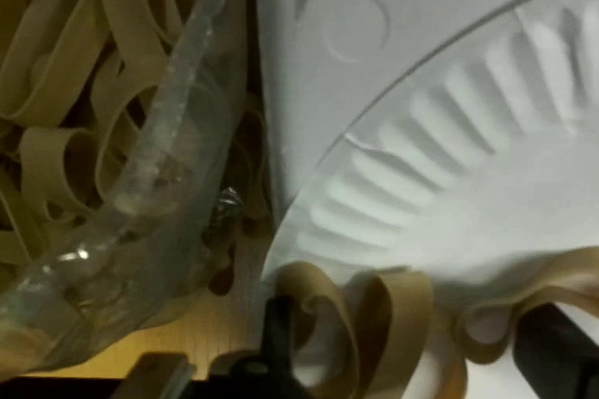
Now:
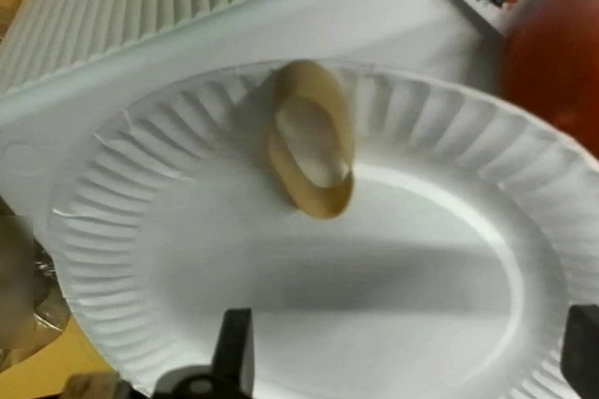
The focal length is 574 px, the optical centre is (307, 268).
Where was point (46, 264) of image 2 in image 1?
[206, 217]
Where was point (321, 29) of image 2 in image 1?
out of view
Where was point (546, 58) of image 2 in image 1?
out of view
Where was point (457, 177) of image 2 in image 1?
out of view
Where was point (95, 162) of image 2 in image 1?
[483, 68]
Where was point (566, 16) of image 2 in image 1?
out of view
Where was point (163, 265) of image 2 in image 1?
[435, 261]
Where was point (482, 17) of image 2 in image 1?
out of view
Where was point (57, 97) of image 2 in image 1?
out of view
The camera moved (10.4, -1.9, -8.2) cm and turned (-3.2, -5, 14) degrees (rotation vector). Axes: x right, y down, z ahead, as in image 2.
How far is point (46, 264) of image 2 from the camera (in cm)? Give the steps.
Match in image 1: (206, 217)
Lens distortion: small
Without the rotation = (206, 217) rotated by (3.2, 5, -14) degrees = (243, 205)
Parallax in x = 243 − 46 = 197 px
Pixels from centre = 243 − 307 = -64 px
Depth = (focal length × move right − pixels from centre × move ahead) ÷ parallax = (574 × 10.4 − (-64) × (-8.2)) ÷ 197 = (5969.6 − 524.8) ÷ 197 = 5444.8 ÷ 197 = 27.6 cm
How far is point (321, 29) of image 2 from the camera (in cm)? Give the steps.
Match in image 1: out of view, so can't triangulate
Depth ≈ 18.0 cm
